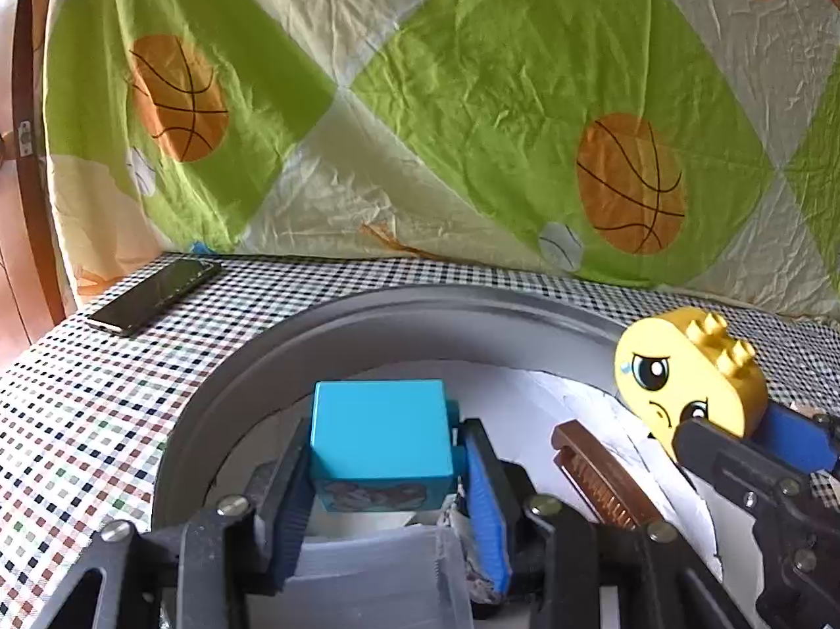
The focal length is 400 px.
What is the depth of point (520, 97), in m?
0.334
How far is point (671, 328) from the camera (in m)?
0.111
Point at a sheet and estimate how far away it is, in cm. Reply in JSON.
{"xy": [466, 76], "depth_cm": 32.9}
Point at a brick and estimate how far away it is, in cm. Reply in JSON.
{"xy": [690, 382], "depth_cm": 10.5}
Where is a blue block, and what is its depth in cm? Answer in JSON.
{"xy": [379, 434], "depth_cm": 10.6}
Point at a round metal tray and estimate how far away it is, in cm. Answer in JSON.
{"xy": [243, 365], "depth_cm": 18.7}
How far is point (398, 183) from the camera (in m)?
0.415
